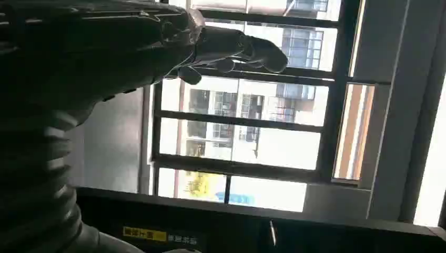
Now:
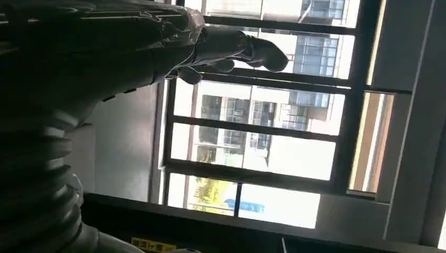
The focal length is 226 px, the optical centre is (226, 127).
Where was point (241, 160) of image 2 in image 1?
[230, 153]
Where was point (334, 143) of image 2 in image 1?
[319, 134]
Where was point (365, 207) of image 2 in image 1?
[349, 194]
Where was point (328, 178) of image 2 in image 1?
[314, 168]
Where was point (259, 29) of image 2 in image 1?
[245, 22]
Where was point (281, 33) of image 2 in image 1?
[267, 26]
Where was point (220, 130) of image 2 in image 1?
[208, 124]
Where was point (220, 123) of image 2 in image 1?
[209, 117]
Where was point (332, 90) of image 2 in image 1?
[316, 83]
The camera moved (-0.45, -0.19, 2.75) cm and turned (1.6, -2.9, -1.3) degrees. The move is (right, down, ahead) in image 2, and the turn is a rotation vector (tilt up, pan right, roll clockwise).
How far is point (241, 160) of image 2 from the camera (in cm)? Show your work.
Same point in image 1: (230, 153)
Lens distortion: small
Corrected for the turn = (230, 153) rotated by (-1.6, 2.9, 1.3) degrees = (241, 160)
Disparity in x = 241 - 241 = 0 px, too small to triangulate
Estimated depth: about 279.5 cm
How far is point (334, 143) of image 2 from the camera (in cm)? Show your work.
Same point in image 1: (319, 134)
Lens distortion: small
Corrected for the turn = (319, 134) rotated by (-1.6, 2.9, 1.3) degrees = (333, 143)
Disparity in x = 333 - 334 = -1 px, too small to triangulate
Estimated depth: about 254.7 cm
